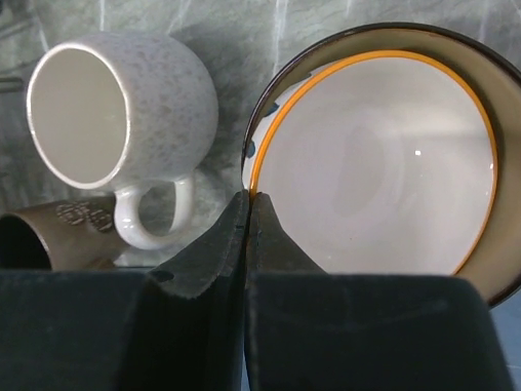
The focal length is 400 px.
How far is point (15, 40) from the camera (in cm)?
35.3
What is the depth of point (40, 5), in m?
0.332
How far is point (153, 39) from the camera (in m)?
0.222
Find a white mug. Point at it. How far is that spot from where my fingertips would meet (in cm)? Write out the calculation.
Where the fingertips would meet: at (251, 204), depth ≈ 14.9 cm
White mug: at (157, 94), depth ≈ 20.4 cm
Ahead = object depth - fingertip depth = 20.4 - 14.9 = 5.5 cm
Right of the fingertips ≈ -5.0 cm
Down from the fingertips ≈ -4.8 cm
Total distance = sqrt(ahead^2 + right^2 + down^2) = sqrt(5.5^2 + (-5.0)^2 + (-4.8)^2) = 8.8 cm
